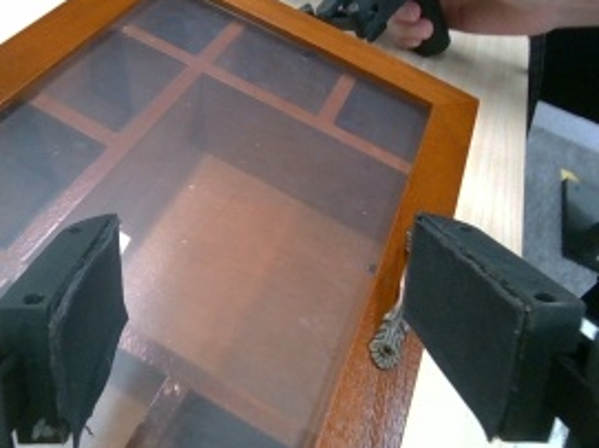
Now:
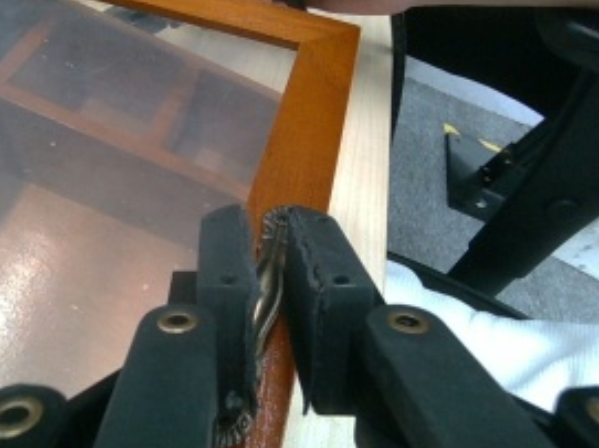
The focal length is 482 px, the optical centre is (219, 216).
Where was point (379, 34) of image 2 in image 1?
[514, 54]
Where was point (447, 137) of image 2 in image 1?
[564, 184]
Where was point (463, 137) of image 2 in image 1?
[583, 185]
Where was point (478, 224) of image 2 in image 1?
[597, 277]
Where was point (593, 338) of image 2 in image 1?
out of view
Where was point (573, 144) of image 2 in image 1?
out of view
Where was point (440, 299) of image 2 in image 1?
hidden
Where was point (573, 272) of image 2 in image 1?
out of view
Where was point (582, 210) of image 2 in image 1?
out of view
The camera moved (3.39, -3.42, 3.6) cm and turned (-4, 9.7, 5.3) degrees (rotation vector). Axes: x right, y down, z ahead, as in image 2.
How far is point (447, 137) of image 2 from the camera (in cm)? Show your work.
Match in image 1: (564, 184)
Lens distortion: small
Corrected for the turn = (564, 184) rotated by (4, -9.7, -5.3) degrees = (450, 129)
Parallax in y = 129 − 137 = -8 px, too small to triangulate
Estimated depth ≈ 153.5 cm
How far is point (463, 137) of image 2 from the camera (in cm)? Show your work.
Match in image 1: (583, 185)
Lens distortion: small
Corrected for the turn = (583, 185) rotated by (4, -9.7, -5.3) degrees = (466, 129)
Parallax in y = 129 − 137 = -8 px, too small to triangulate
Estimated depth ≈ 155.3 cm
